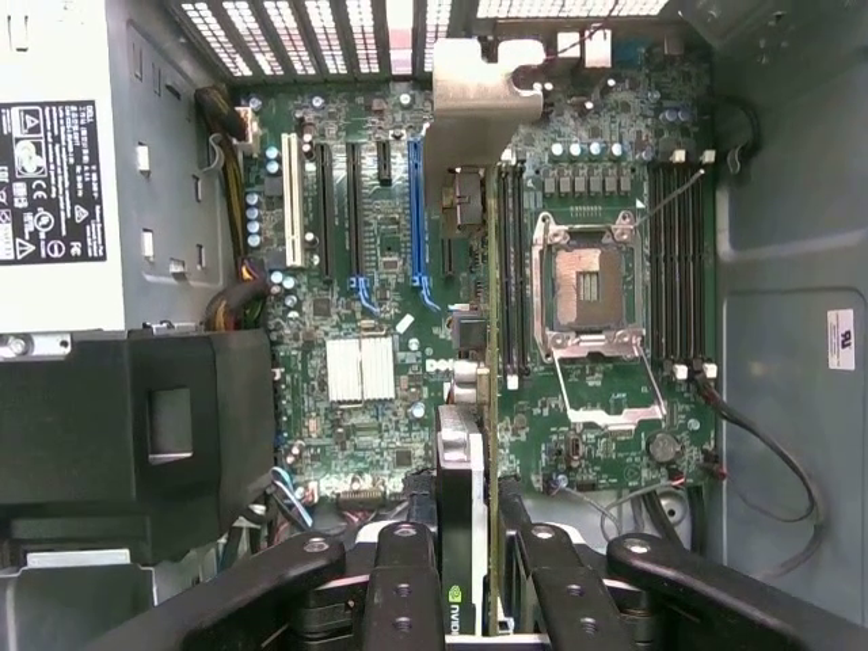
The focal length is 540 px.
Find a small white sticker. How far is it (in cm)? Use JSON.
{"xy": [838, 319], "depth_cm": 26.8}
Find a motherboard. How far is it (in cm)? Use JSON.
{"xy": [375, 311], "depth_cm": 36.0}
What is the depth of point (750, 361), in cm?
33.9
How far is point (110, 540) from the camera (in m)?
0.229
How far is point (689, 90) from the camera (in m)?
0.365
